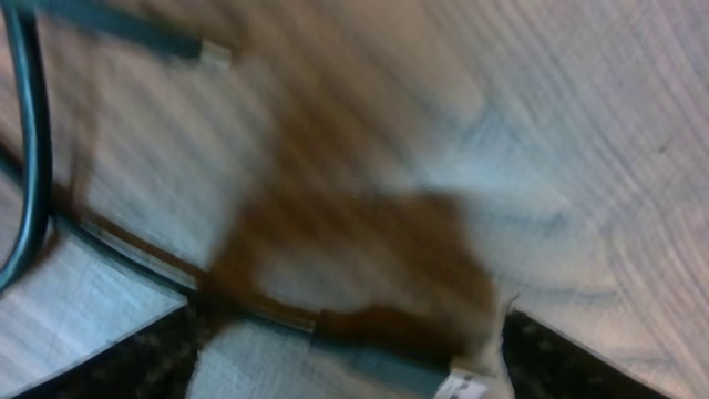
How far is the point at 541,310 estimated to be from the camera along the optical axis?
10.4cm

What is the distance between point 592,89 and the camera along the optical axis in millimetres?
90

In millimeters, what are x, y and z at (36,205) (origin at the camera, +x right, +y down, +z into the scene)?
(-77, 1, 85)

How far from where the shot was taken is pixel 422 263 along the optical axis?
0.323ft

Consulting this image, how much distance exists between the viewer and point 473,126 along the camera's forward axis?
9.1 cm

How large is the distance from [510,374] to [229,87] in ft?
0.328

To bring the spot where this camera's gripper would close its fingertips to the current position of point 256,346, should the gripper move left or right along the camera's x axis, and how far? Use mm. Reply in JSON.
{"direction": "left", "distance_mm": 27}

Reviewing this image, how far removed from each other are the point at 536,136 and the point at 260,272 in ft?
0.264

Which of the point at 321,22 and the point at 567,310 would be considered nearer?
the point at 321,22

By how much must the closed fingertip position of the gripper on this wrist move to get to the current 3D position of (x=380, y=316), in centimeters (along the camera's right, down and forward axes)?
(0.8, -0.1, 0.6)

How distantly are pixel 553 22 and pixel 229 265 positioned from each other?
0.102m

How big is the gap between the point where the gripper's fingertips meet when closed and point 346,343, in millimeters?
8

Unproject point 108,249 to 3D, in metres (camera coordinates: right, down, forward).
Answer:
(-0.064, 0.013, 0.092)

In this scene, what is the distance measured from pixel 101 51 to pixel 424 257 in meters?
0.094

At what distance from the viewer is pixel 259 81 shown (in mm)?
86

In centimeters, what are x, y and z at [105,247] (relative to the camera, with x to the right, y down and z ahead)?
(-6.4, 1.2, 9.2)

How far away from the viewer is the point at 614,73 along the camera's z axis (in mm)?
90

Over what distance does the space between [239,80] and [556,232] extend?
92mm

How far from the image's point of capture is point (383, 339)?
10.3cm

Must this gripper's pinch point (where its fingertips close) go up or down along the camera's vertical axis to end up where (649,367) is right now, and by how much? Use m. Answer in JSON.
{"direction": "down", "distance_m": 0.018}

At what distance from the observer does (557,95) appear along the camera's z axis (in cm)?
9.0

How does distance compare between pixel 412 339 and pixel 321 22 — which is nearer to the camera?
pixel 321 22

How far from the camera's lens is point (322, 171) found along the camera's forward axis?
0.091 m
